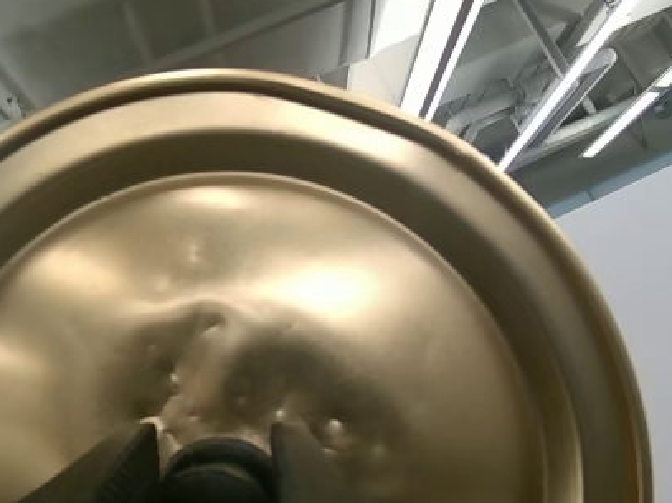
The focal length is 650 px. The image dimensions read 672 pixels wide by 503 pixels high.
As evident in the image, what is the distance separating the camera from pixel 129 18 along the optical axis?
2137 mm

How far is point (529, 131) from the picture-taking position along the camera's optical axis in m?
4.245

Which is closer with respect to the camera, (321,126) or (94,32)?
(321,126)

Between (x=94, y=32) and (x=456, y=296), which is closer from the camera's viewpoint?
(x=456, y=296)

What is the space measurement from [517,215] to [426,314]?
0.028 meters

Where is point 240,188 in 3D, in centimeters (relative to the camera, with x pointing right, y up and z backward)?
(-2.1, 1.4, -14.1)

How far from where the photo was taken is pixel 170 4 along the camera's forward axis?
7.042ft

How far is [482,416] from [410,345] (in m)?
0.022

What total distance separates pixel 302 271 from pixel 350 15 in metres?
2.499

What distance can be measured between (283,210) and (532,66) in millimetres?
4485

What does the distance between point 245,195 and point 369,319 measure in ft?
0.125

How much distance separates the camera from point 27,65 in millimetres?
2137

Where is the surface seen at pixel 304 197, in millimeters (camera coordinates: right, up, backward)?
(-7, 12, -143)

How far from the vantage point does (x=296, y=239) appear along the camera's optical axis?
5.53 inches

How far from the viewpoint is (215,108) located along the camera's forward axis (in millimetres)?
136

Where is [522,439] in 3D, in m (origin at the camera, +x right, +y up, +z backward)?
(0.040, -0.041, -0.140)

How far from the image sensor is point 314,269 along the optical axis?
0.457ft

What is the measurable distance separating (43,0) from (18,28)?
13.3 centimetres

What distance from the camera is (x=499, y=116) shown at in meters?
4.613

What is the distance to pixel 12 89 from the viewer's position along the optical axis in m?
2.191
